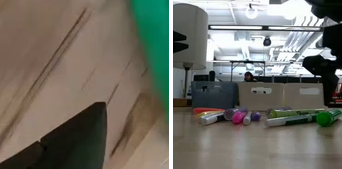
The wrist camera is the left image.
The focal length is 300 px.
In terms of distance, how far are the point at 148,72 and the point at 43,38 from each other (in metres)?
0.044

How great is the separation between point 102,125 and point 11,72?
48 mm

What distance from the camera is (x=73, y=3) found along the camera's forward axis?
0.123 meters

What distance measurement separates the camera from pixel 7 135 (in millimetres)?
128

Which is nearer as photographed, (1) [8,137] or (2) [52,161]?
(2) [52,161]

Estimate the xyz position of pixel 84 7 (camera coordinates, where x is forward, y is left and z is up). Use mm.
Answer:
(123, 0, 31)

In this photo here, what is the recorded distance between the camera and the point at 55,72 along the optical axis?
12.6cm

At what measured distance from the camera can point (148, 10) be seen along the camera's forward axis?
0.116 m

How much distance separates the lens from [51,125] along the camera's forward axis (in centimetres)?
12.7

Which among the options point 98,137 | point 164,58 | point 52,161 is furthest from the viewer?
point 164,58

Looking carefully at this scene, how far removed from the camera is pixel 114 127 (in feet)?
0.414

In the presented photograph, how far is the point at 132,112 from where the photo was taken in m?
0.125

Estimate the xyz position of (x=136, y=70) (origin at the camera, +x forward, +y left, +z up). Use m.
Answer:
(0.124, -0.022, 0.006)

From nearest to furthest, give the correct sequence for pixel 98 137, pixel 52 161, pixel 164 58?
pixel 52 161 < pixel 98 137 < pixel 164 58

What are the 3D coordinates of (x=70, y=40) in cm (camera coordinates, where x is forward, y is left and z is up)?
(12.4, 0.5, 1.8)

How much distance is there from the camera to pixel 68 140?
7.9 cm

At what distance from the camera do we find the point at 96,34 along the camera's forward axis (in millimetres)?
124

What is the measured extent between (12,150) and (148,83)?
6.0 cm

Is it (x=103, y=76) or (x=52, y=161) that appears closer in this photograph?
(x=52, y=161)

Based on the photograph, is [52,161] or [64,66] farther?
[64,66]

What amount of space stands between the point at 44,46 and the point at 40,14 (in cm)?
1.3
